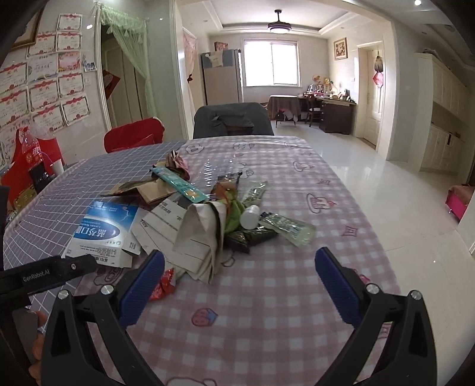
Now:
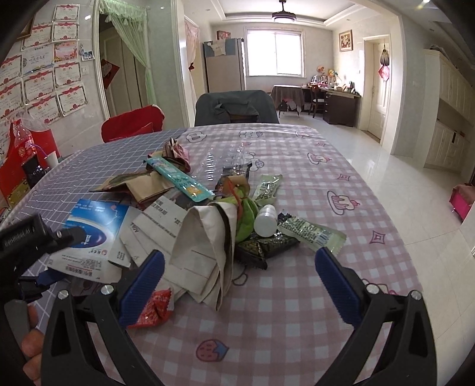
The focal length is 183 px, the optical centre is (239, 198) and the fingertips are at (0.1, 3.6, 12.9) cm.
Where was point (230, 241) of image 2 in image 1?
[220, 230]
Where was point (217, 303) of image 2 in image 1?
[209, 278]
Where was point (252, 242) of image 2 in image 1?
[238, 232]
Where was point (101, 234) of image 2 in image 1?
[116, 229]
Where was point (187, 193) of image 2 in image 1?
[187, 196]
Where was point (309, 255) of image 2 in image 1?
[286, 244]
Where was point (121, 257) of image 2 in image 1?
[133, 247]
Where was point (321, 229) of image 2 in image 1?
[295, 223]
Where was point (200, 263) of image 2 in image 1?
[197, 249]
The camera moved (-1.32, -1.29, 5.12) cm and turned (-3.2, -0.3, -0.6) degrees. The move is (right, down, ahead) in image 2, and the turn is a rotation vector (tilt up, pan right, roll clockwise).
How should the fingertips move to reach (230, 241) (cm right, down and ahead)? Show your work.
Same point in image 1: (220, 230)
Lens distortion: small
Without the rotation = (220, 230) rotated by (3.2, 0.3, 0.6) degrees = (221, 219)
Disparity in y = 219 - 241 = -22 px
Pixels from centre = 219 - 198 = 21 px
Depth = (focal length * move down - pixels from centre * move ahead) / disparity = (183 * (-1.29) - 21 * 5.12) / (-22) = (-236.07 - 107.52) / (-22) = -343.59 / (-22) = 15.6 cm
Right of the camera = (x - centre x) * depth / focal length = (230 - 239) * 15.6 / 183 = -0.8 cm
Down from the camera = (y - centre y) * depth / focal length = (241 - 198) * 15.6 / 183 = 3.7 cm
From the fingertips = (right, down, depth) - fingertips = (-0.8, 3.7, 15.6) - (0.1, 3.6, 12.9) = (-0.9, 0.1, 2.7) cm
Between the fingers? no
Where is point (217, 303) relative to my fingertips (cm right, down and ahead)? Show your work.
Same point in image 1: (209, 278)
Lens distortion: too large to triangulate
Estimated depth ~ 13.9 cm
Right of the camera ~ -1.9 cm
Down from the camera ~ 9.0 cm
From the fingertips = (right, down, depth) - fingertips = (-1.9, 9.0, 13.9) - (0.1, 3.6, 12.9) = (-2.0, 5.4, 1.0) cm
Between the fingers? no
